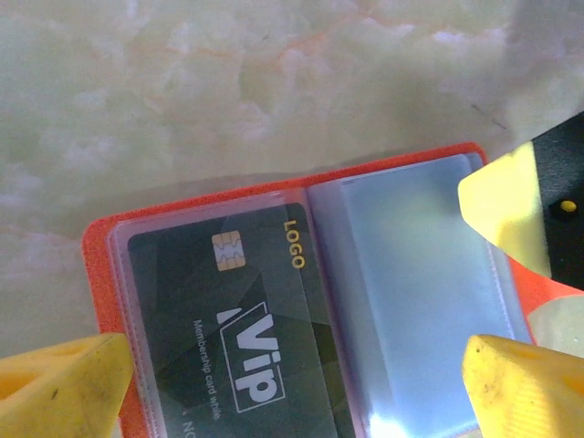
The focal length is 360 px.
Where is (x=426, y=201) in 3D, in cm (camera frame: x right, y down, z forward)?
(4.8, -0.6, 12.6)

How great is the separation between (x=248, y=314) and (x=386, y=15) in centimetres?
12.7

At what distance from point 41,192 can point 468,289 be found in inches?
5.84

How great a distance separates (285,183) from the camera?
0.423 feet

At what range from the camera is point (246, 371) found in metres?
0.106

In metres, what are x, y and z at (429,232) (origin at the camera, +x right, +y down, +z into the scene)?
(0.048, 0.005, 0.125)

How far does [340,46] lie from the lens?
0.139 meters

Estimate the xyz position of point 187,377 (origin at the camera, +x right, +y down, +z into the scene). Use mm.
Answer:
(-30, 46, 103)

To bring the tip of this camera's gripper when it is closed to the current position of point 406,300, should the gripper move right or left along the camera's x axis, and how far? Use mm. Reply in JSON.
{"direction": "right", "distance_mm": 38}

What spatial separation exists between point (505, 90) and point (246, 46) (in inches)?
4.29

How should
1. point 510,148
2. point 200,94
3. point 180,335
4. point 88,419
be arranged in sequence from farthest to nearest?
point 510,148
point 200,94
point 180,335
point 88,419

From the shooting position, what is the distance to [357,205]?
121 mm

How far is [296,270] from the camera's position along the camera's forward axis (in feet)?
0.372

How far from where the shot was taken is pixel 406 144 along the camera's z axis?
0.460 ft

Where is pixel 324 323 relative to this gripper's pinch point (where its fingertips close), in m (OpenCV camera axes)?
(0.009, 0.004, 0.019)

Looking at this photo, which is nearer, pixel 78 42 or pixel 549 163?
pixel 549 163

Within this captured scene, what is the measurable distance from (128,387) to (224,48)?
0.114m

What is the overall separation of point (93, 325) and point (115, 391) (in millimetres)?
36

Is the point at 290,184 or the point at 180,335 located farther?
the point at 290,184

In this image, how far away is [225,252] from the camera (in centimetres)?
10.9

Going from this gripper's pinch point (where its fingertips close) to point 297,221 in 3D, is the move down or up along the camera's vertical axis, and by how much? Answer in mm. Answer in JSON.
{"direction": "up", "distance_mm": 29}

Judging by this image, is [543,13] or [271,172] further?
[543,13]

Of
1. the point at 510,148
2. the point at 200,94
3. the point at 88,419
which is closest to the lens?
the point at 88,419

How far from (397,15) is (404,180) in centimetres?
7.2

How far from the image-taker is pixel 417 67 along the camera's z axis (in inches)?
5.67

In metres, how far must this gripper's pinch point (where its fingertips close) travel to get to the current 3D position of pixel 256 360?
0.021

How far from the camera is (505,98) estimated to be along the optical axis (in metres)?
0.150
